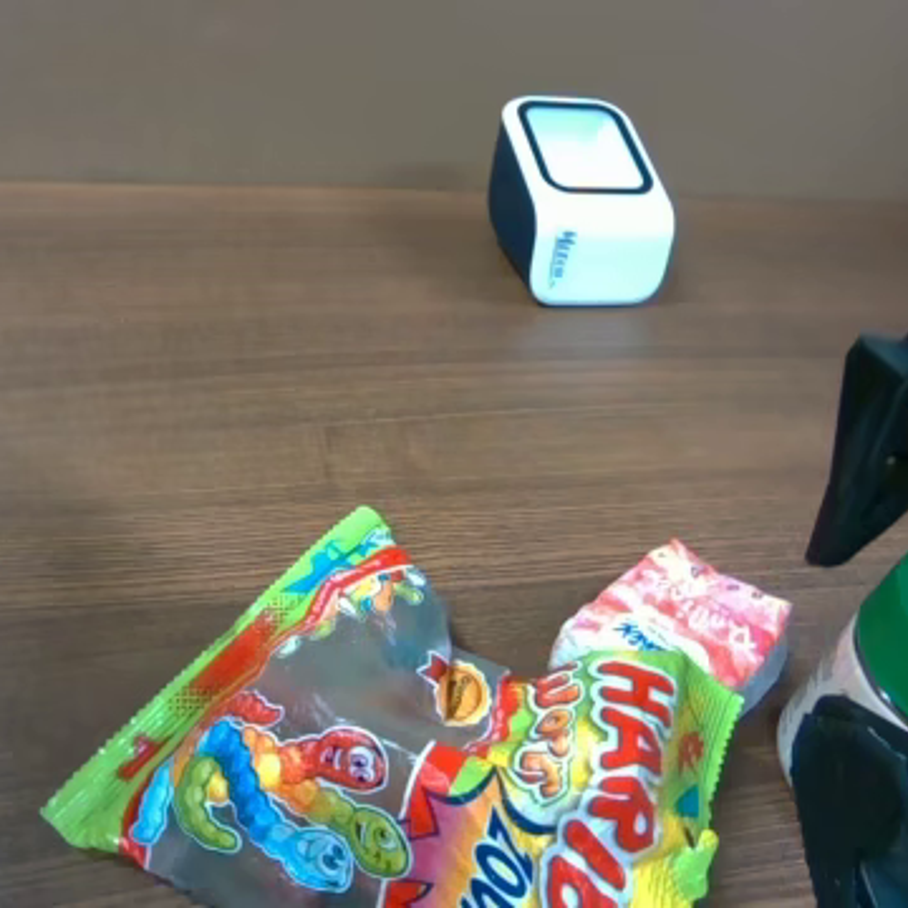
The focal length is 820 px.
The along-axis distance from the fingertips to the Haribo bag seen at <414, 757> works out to 7.7 cm.
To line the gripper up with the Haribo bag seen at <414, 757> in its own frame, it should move 0.9 cm to the right and 8.3 cm down.
